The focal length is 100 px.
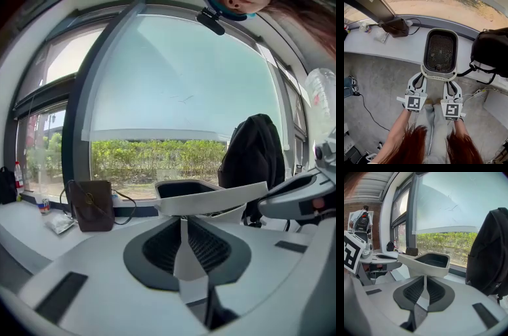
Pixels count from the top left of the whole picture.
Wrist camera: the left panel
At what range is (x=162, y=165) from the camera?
52.6 centimetres

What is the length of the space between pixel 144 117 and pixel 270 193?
0.524 m

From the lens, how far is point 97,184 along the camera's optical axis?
13.12 inches

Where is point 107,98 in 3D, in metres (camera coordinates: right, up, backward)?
(-0.324, 0.352, -0.417)

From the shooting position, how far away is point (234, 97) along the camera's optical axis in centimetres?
48.6

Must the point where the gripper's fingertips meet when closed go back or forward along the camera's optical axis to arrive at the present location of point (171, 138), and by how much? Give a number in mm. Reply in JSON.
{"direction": "forward", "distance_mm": 369}

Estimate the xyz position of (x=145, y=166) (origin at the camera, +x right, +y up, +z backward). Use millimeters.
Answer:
(-118, 8, -516)

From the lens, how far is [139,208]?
0.424 meters

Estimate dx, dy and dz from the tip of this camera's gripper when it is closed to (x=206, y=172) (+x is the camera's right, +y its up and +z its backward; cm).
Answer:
(20.4, 2.1, -45.5)

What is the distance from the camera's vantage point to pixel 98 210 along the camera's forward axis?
316 millimetres

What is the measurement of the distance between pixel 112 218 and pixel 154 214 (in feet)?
0.595

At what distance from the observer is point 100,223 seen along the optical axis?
31.6cm

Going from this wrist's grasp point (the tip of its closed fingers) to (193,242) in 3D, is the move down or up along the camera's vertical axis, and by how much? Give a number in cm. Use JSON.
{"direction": "down", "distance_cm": 2.5}

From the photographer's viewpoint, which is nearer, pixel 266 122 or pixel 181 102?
pixel 266 122

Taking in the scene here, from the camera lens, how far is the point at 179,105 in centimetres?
46.0

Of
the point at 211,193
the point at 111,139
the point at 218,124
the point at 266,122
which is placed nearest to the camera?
the point at 211,193

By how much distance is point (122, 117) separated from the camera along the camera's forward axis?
439mm

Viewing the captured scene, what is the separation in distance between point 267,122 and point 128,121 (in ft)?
2.039

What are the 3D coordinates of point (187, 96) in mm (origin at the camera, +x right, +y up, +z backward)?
(93, 391, -458)

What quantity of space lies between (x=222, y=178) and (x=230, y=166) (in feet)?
0.212

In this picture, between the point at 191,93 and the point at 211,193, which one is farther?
the point at 191,93

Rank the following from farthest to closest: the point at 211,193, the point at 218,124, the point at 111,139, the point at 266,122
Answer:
1. the point at 218,124
2. the point at 111,139
3. the point at 266,122
4. the point at 211,193

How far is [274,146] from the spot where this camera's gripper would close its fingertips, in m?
0.407

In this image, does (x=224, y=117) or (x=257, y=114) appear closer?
(x=257, y=114)

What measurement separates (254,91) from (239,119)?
0.384m

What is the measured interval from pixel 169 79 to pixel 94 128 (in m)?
0.468

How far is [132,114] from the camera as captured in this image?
1.452ft
